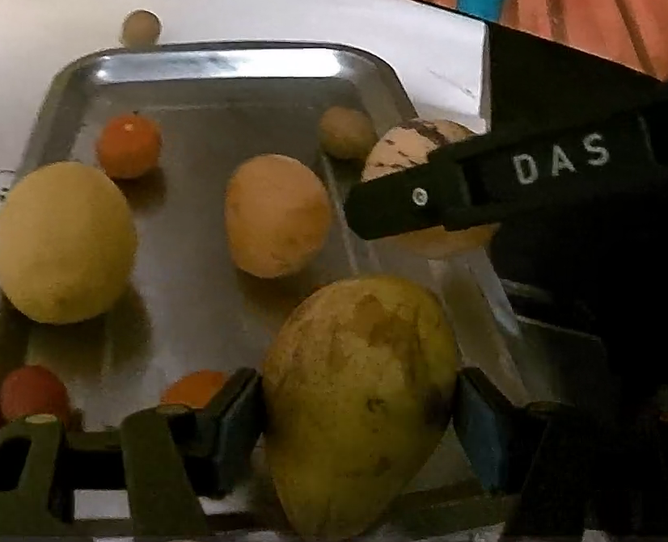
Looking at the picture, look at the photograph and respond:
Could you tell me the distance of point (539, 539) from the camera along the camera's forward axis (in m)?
0.063

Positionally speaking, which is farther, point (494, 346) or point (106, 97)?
point (106, 97)

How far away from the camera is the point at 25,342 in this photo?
0.205 m

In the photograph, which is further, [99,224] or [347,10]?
[347,10]

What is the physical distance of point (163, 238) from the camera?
256 millimetres

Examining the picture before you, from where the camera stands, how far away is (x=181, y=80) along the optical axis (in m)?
0.346

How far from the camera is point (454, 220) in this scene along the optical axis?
5.29 inches

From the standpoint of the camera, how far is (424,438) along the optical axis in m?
0.131

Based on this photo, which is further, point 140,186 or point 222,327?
point 140,186

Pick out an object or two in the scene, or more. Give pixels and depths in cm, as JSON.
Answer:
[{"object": "green-yellow mango", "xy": [362, 405], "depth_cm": 12.6}]

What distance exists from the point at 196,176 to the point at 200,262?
0.193ft

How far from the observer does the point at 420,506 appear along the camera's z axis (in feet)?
0.589

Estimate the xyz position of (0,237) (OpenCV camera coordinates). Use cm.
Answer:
(-11.9, -1.0, 19.0)

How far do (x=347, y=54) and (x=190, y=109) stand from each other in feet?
0.351

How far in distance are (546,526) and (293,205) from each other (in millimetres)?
172

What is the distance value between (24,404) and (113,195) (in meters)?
0.081

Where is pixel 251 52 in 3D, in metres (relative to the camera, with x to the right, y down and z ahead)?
(-0.053, -0.135, 0.354)

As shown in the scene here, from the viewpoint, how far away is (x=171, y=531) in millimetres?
67
